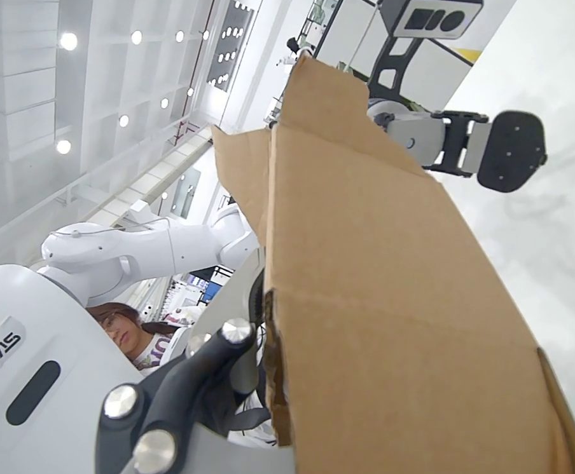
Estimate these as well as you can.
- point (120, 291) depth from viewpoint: 52.1 cm.
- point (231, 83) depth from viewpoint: 620.4 cm.
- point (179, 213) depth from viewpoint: 620.1 cm.
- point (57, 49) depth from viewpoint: 383.7 cm.
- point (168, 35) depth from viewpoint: 524.8 cm.
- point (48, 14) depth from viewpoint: 338.7 cm.
